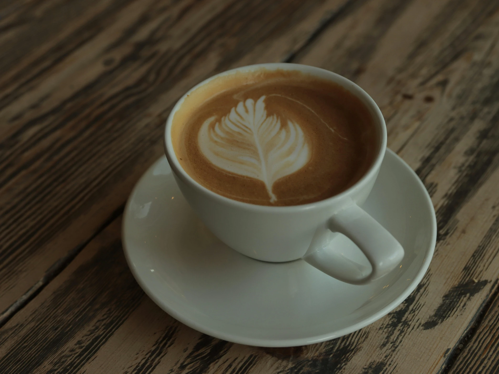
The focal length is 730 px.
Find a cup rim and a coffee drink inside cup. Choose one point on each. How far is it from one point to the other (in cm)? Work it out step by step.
Cup rim: at (290, 207), depth ≈ 30.8 cm
Coffee drink inside cup: at (274, 138), depth ≈ 35.6 cm
Gap in the image plane ≈ 3.3 cm
Depth gap = 35.6 - 30.8 = 4.8 cm
Total distance = sqrt(gap in the image plane^2 + depth gap^2) = sqrt(3.3^2 + 4.8^2) = 5.8 cm
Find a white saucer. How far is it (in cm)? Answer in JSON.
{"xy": [266, 285], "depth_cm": 34.2}
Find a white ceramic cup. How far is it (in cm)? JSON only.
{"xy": [303, 218], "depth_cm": 31.2}
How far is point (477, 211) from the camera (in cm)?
39.0
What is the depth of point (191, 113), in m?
0.365
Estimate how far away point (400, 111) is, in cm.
44.7
